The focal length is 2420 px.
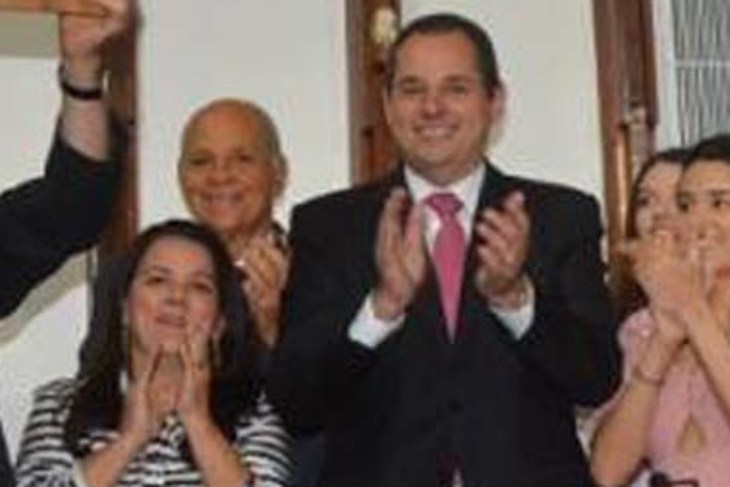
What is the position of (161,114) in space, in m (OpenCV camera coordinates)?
(-0.43, -0.27, 5.15)

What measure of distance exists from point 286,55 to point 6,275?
2.15 m

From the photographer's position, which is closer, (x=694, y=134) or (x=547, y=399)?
(x=547, y=399)

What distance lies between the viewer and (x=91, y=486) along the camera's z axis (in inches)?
130

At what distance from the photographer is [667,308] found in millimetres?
3323

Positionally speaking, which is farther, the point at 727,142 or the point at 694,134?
the point at 694,134

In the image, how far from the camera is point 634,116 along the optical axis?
533cm

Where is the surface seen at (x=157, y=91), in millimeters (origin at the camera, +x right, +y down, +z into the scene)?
(-444, -324, 5168)

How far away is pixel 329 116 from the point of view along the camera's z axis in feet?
17.2

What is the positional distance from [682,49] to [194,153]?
168 cm

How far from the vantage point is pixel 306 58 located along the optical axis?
5.26 meters

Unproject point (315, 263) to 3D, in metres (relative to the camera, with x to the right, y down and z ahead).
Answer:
(-0.07, 0.03, 3.51)

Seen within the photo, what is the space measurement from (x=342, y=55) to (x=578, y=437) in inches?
77.0

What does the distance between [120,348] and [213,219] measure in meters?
0.59

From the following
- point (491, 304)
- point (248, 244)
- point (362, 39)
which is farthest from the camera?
point (362, 39)

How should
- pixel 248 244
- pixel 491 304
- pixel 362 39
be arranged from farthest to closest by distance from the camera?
1. pixel 362 39
2. pixel 248 244
3. pixel 491 304

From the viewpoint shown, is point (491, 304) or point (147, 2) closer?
point (491, 304)

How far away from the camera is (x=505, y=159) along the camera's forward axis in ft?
17.6

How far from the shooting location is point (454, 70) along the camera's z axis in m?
3.48

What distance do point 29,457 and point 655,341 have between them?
0.89m

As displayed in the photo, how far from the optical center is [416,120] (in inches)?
137

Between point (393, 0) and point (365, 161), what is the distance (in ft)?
1.14

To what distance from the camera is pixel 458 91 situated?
3479 millimetres
